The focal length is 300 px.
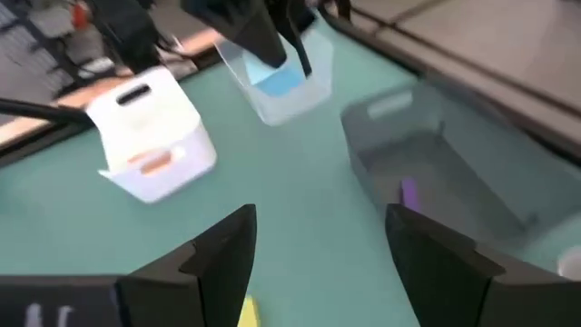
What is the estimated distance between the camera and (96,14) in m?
0.434

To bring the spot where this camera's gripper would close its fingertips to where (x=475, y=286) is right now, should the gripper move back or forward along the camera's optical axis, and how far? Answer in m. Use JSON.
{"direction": "back", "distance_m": 0.048}

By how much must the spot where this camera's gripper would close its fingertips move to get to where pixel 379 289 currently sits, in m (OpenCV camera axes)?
(0.074, 0.100, 0.170)

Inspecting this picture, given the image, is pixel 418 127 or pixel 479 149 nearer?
pixel 479 149

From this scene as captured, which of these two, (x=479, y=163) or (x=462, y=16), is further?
(x=462, y=16)

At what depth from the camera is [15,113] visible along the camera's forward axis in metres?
0.470

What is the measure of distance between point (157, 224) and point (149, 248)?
0.032 m

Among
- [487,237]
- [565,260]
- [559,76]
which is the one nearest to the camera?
[565,260]

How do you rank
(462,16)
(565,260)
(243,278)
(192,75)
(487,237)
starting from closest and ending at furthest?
(243,278)
(565,260)
(487,237)
(192,75)
(462,16)

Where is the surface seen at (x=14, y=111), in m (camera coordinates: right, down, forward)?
(-0.445, -0.087, 0.466)

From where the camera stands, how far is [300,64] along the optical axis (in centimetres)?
21.9

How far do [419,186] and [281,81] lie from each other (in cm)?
21.5

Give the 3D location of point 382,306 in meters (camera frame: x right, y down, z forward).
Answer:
(0.084, 0.131, 0.270)

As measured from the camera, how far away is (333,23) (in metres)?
0.580

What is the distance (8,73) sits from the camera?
91.17 inches

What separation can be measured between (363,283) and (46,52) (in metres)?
2.688

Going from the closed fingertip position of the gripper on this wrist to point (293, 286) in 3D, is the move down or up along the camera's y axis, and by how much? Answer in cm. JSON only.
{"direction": "down", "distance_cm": 10.4}

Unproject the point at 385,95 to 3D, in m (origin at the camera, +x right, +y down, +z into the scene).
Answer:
(0.107, -0.079, 0.333)

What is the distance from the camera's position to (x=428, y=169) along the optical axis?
34.8 centimetres

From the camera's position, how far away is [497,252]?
2.68 inches

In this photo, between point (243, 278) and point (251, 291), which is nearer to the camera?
point (243, 278)

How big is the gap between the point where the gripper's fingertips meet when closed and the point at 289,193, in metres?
0.262

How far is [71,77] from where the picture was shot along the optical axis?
7.128 ft

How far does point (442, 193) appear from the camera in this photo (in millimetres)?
326

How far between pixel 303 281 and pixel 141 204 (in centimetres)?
25.6

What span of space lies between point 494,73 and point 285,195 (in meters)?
1.750

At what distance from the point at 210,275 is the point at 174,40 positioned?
715 millimetres
